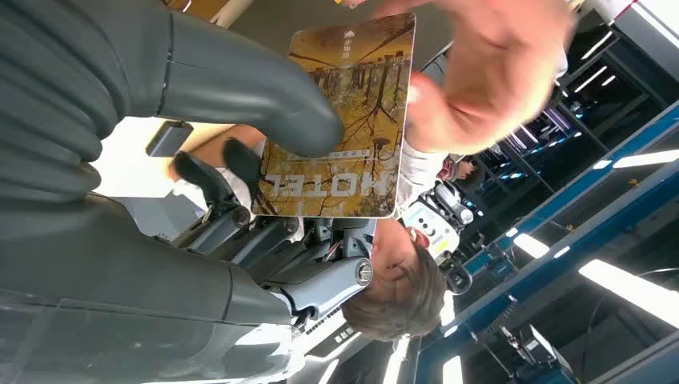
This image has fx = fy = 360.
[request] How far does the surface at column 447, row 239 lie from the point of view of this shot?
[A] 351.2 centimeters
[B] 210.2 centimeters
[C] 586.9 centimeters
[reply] B
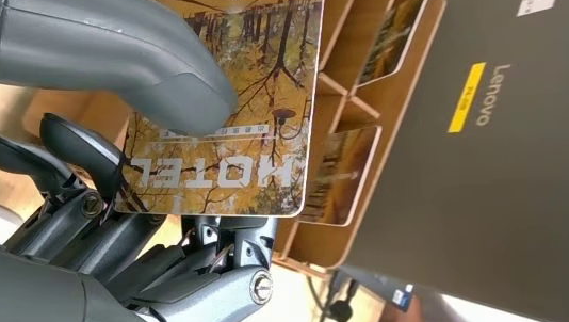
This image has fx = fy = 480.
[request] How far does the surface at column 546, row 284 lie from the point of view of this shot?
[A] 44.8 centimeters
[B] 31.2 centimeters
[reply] B
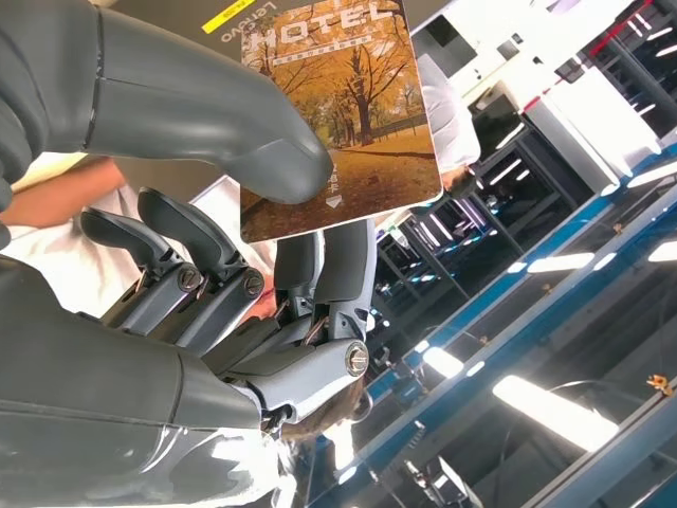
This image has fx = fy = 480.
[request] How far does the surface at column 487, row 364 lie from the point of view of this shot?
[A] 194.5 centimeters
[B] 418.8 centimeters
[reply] B
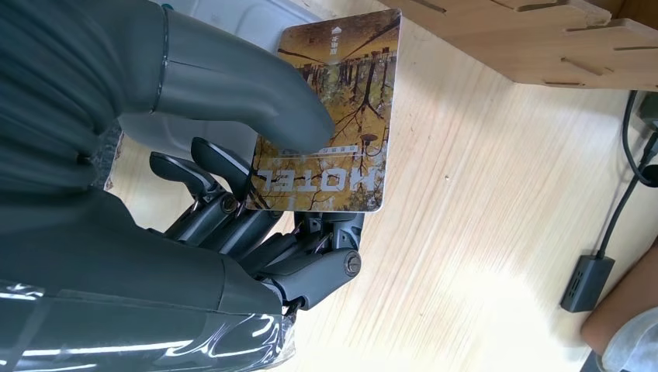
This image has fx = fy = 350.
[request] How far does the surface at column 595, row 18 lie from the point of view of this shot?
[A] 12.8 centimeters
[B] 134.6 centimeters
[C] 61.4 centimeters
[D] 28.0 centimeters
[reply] A
